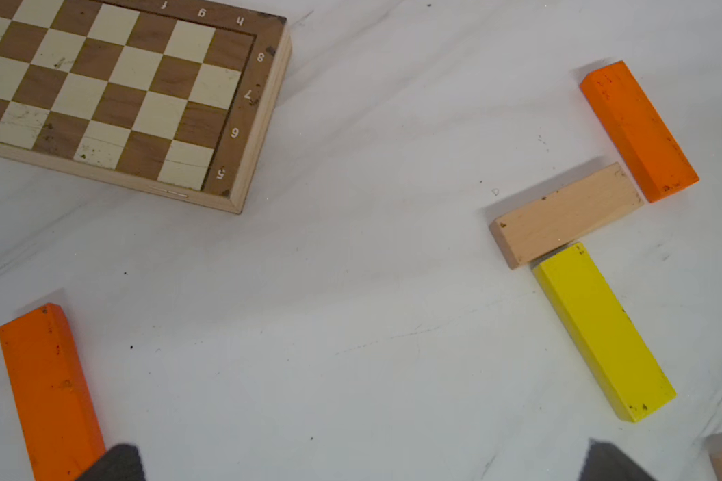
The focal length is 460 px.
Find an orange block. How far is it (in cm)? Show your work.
Location: (655, 161)
Endpoints: (601, 68), (675, 192)
Size in the image = √((675 − 601)² + (192 − 68)²) = 144 px
Physical size ≈ 8.8 cm
Distance from the camera = focal length × physical size / size in the image = 460 × 8.8 / 144 = 28.1 cm
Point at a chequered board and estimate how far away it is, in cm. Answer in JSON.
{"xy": [99, 72], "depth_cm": 28.1}
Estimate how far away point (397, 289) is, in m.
0.27
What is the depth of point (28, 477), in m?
0.24
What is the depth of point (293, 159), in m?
0.30
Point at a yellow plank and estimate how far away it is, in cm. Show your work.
Location: (638, 388)
Endpoints: (578, 348), (629, 318)
Size in the image = √((629 − 578)² + (348 − 318)²) = 59 px
Physical size ≈ 3.2 cm
Distance from the camera = focal length × physical size / size in the image = 460 × 3.2 / 59 = 24.9 cm
